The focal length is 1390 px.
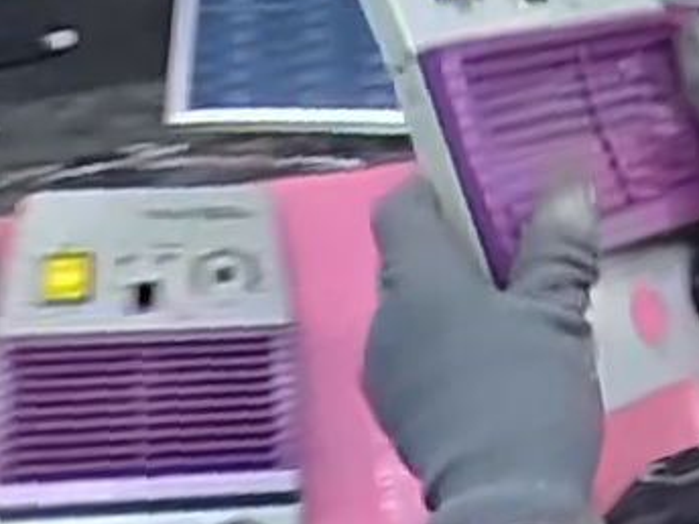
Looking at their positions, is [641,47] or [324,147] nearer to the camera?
[641,47]

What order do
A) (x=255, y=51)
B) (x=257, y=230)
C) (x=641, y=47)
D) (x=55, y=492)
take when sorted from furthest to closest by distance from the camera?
(x=255, y=51) → (x=257, y=230) → (x=55, y=492) → (x=641, y=47)

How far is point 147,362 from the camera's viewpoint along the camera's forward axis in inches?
28.15

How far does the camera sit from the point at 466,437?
439mm

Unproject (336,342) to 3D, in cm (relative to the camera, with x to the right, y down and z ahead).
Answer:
(-0.7, 4.1, 71.8)

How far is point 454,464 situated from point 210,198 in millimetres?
365

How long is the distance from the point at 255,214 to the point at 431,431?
342mm

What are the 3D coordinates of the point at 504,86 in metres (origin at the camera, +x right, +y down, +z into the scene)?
(0.056, -0.063, 0.496)

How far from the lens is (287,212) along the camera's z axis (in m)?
0.775

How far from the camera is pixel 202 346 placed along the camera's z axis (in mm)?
719

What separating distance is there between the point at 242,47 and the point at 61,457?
28.1 centimetres

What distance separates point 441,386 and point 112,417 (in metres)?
0.295

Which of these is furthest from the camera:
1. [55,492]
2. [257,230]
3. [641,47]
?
[257,230]

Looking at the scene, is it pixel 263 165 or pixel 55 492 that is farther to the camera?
pixel 263 165

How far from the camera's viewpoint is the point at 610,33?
0.534 metres

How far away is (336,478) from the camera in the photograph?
705 mm

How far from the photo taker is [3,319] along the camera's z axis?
71.4cm

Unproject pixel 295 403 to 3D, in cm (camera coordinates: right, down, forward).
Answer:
(-2.7, 7.1, 70.6)

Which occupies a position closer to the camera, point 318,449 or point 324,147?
point 318,449

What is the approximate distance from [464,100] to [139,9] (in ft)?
1.367

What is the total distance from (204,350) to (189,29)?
0.226 metres

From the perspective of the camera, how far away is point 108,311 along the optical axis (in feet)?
2.385

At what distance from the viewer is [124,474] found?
68.7 centimetres
